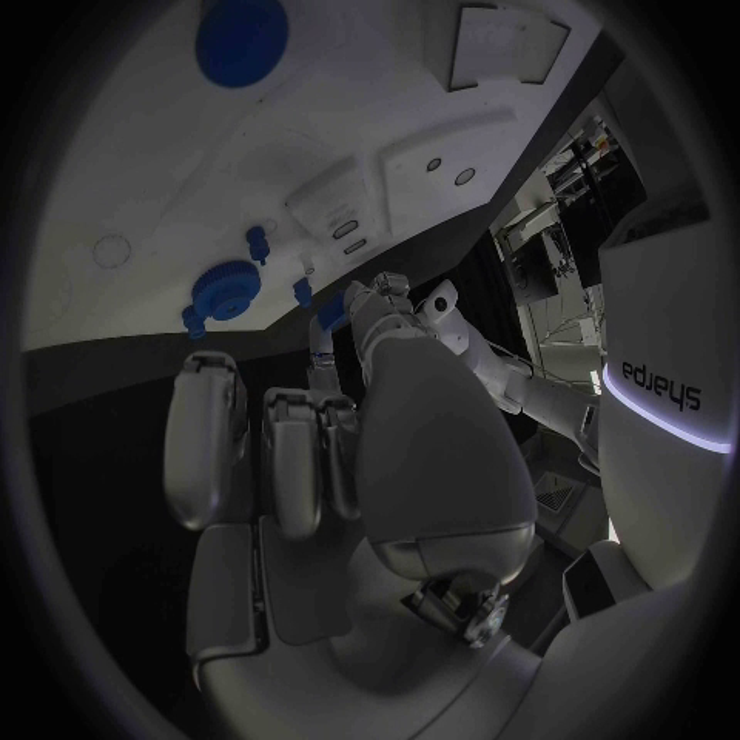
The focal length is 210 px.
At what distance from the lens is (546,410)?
1.206 ft

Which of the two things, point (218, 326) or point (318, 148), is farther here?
point (218, 326)

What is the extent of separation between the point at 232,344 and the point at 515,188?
0.481m

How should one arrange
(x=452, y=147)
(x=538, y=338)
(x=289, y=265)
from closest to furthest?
1. (x=452, y=147)
2. (x=289, y=265)
3. (x=538, y=338)

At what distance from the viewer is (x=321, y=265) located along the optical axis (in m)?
0.227

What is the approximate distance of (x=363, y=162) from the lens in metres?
0.110

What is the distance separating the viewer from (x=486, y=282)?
1.246 meters

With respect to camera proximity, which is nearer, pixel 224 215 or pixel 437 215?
pixel 224 215

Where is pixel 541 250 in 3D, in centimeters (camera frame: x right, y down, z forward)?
(114.2, -61.3, 95.9)

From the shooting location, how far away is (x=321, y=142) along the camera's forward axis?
0.085 metres

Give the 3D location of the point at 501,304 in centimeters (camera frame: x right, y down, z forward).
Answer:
(93.5, -35.3, 120.6)

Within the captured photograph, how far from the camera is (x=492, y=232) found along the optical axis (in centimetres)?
123.8

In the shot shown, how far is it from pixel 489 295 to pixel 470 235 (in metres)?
1.102

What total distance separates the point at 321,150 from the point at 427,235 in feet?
0.765

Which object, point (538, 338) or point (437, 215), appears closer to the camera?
point (437, 215)

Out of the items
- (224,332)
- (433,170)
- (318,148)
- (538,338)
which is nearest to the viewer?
(318,148)

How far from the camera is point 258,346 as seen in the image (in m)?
0.383

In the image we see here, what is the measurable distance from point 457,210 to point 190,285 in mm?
296

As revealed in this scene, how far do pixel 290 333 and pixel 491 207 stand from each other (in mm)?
426

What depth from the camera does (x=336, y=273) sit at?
270mm

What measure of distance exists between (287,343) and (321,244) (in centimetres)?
35.4

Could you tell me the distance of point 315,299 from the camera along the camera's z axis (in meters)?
0.321

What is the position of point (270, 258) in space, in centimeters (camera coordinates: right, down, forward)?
(-8.3, -7.8, 16.2)
